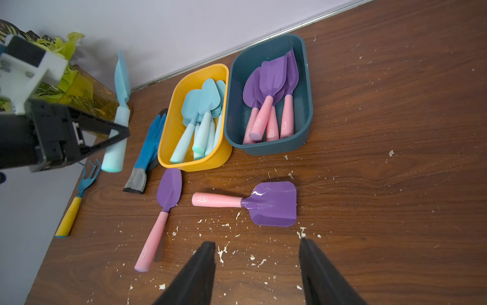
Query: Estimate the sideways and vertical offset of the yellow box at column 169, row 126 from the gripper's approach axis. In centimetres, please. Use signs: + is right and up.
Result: -20.4, -4.3
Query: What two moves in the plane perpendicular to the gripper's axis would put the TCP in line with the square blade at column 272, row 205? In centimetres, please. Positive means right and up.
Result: 3.5, -12.2
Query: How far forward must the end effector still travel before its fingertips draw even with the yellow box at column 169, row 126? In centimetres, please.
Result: 33.6
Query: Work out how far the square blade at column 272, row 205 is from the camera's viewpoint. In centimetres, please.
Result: 30.0
